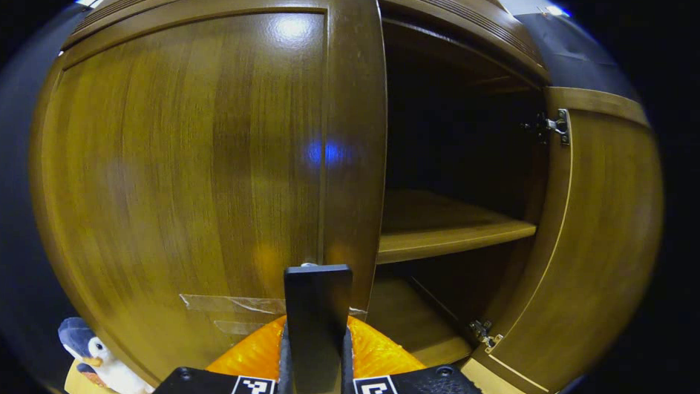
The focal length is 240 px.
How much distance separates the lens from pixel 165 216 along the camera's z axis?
0.358ft

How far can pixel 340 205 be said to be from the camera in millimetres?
139

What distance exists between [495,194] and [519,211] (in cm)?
5.1

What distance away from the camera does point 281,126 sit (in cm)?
12.0

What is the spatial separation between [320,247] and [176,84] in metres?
0.144

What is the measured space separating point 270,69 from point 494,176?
0.321m

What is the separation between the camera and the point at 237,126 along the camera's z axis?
11.2 cm

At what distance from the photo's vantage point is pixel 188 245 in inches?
4.61

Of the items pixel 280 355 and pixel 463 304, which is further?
pixel 463 304

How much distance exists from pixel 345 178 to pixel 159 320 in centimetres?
19.2

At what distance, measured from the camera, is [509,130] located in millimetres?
265

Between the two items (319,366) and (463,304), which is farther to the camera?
(463,304)

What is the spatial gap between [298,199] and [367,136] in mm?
57

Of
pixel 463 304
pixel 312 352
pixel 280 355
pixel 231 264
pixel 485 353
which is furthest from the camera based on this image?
pixel 463 304

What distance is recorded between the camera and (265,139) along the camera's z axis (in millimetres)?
119

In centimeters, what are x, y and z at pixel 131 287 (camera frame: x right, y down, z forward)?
(-16.1, 7.4, 10.7)

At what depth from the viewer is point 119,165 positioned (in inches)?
3.60

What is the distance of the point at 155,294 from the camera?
11.5 cm

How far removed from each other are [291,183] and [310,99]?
5.5 centimetres

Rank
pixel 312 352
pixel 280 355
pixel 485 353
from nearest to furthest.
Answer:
pixel 280 355 → pixel 312 352 → pixel 485 353

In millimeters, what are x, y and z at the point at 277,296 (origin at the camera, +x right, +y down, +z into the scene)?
(-48, 76, 142)

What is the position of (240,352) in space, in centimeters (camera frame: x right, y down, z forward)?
(-4.9, 8.2, 7.8)

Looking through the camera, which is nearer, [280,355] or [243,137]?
[280,355]
